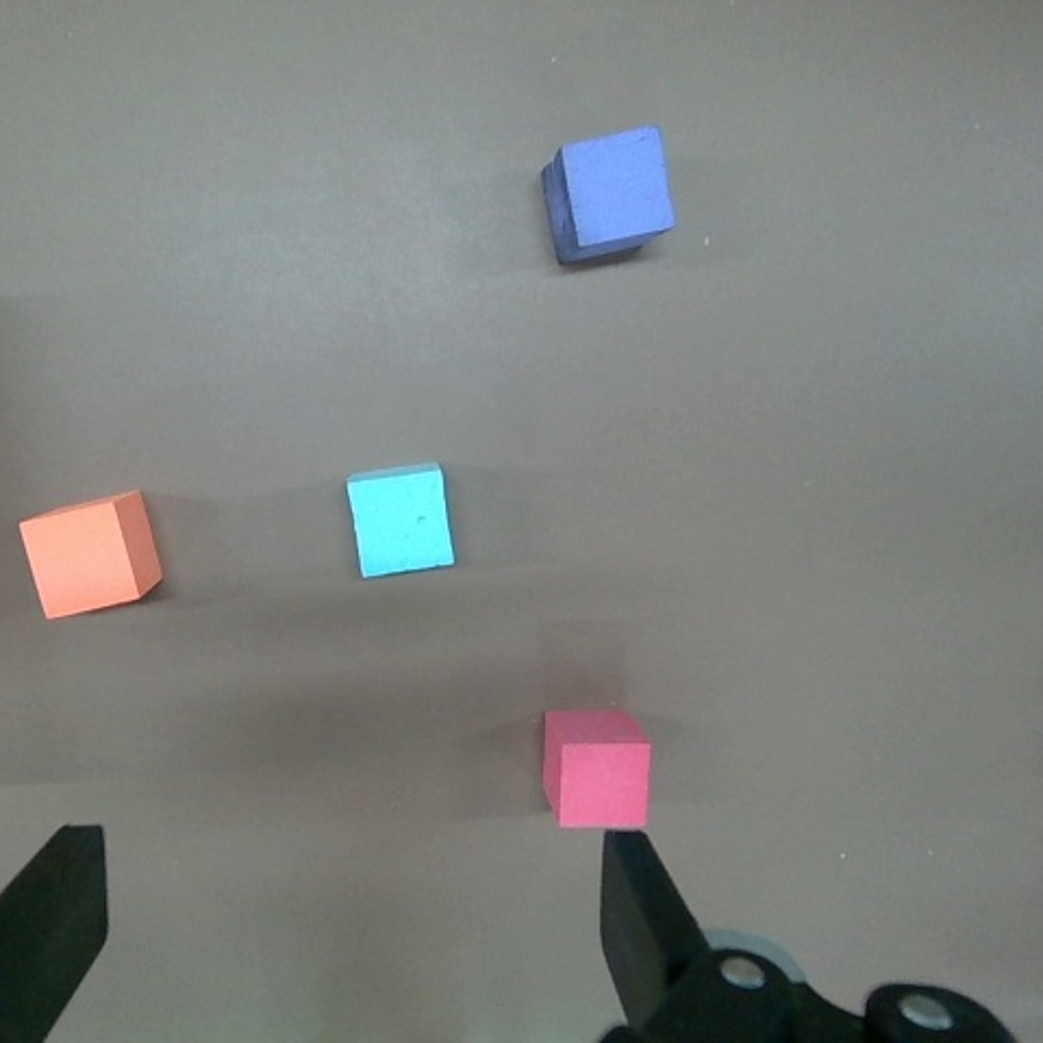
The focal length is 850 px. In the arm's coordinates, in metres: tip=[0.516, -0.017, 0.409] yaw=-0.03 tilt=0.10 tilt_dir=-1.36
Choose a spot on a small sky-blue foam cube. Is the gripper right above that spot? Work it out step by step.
Small sky-blue foam cube: at (400, 500)
Going straight down, the gripper lands at: (379, 525)
Error right in the image: about 0.013 m
Error up in the image: about 0.014 m
Image right, in the arm's axes = (cos(yaw), sin(yaw)) = (cos(-0.03), sin(-0.03)) = (1.000, -0.030)
Image up, in the arm's axes = (-sin(yaw), cos(yaw)) = (0.030, 1.000)
Move = error right * image right + error up * image up = 0.013 * (1.000, -0.030) + 0.014 * (0.030, 1.000) = (0.013, 0.014) m
Goal = tip + move = (0.516, -0.017) + (0.013, 0.014) = (0.529, -0.003) m
Distance to move = sqrt(0.013^2 + 0.014^2) = 0.019 m
Lined up (within 0.02 m)? 0.019 < 0.02, so yes
